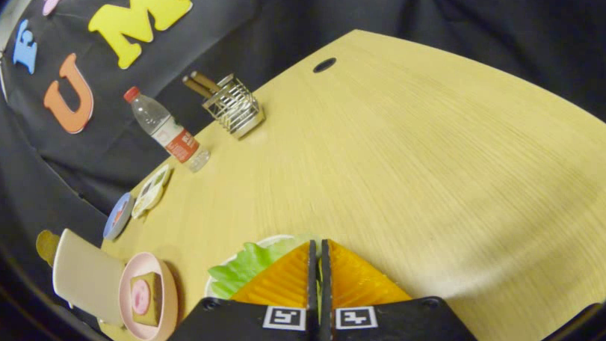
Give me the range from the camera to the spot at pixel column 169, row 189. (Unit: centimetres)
52 centimetres.
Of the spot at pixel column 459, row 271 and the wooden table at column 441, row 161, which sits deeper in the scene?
The wooden table at column 441, row 161.
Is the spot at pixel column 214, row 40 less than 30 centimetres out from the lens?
Nope.
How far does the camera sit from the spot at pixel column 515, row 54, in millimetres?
383 millimetres.
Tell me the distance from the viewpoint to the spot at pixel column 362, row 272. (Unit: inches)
4 inches.
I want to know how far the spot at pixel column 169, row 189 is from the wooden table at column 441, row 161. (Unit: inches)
22 inches.
